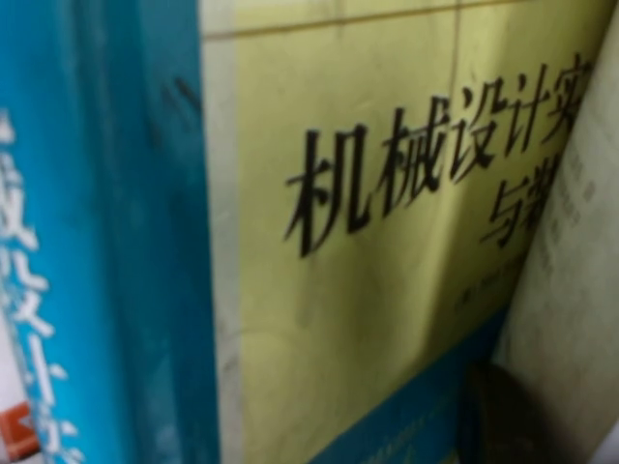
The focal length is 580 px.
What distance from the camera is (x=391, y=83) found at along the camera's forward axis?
8.2 centimetres

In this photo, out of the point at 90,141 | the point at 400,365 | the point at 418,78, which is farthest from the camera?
the point at 400,365

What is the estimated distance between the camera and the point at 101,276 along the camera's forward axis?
0.06 m

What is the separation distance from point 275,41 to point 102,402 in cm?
4.6

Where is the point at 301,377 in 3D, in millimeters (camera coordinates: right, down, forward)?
(0, 23, 96)

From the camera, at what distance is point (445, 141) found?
9.8 centimetres

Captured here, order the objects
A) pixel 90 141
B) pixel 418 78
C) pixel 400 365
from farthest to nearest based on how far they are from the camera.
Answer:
pixel 400 365 > pixel 418 78 > pixel 90 141

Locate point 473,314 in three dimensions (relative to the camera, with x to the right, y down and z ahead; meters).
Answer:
(0.040, 0.018, 0.138)

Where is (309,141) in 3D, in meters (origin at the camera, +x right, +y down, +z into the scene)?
(0.001, -0.013, 0.075)

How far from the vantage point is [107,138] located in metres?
0.06

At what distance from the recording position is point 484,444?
0.08m

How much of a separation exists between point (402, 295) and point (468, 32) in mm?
47

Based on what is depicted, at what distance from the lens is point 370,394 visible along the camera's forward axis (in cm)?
11.6

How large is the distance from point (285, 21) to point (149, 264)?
0.100 ft

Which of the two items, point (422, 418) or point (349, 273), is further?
point (422, 418)

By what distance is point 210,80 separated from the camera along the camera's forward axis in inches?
2.38

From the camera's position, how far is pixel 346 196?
8.5 cm

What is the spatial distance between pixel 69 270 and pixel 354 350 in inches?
2.28

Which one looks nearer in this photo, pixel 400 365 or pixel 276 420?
pixel 276 420

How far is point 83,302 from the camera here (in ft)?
0.20

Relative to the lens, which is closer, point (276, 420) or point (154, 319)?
point (154, 319)

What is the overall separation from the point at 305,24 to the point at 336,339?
5.3cm
